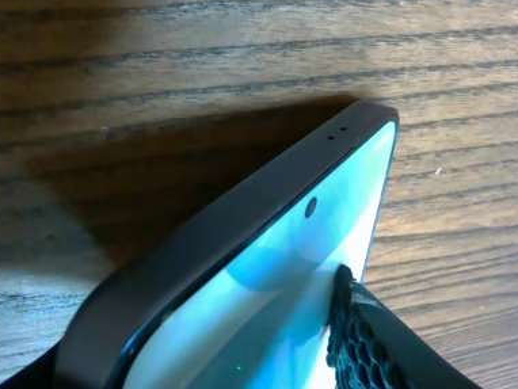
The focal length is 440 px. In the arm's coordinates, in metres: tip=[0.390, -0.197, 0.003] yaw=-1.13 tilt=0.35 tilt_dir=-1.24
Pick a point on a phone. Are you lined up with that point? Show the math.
Phone: at (206, 319)
Spot straight below the gripper: (247, 301)
Error right in the picture ≈ -0.014 m
Error up in the picture ≈ 0.025 m (measured in the arm's xy plane; from this camera angle, the point appears below the landing spot)
Picture right, in the arm's axes = (cos(yaw), sin(yaw)) = (cos(-1.13), sin(-1.13)) = (0.427, -0.904)
Picture up, in the arm's axes = (-sin(yaw), cos(yaw)) = (0.904, 0.427)
Move = error right × picture right + error up × picture up = -0.014 × (0.427, -0.904) + 0.025 × (0.904, 0.427) = (0.017, 0.023) m
Target = tip + move = (0.390, -0.197) + (0.017, 0.023) = (0.407, -0.174) m
Distance to move = √(0.017² + 0.023²) = 0.029 m
Lined up (within 0.02 m)? 0.029 ≥ 0.02, so no
